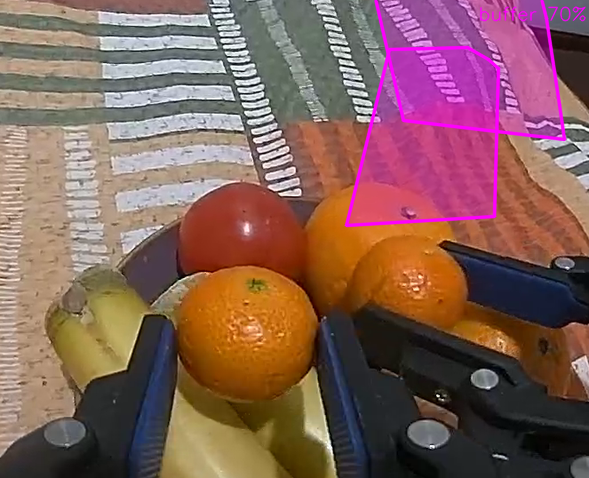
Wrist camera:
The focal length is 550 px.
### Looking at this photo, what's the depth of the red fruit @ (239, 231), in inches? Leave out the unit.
7.8

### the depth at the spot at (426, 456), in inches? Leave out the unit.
3.0

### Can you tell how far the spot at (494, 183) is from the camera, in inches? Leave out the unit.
12.4

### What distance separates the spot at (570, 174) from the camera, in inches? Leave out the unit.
13.7

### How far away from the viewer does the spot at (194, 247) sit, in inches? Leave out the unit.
7.8

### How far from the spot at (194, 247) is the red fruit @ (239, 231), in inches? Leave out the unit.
0.7

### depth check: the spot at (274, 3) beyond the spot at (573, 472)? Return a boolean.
True

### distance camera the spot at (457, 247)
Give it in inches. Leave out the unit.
7.0

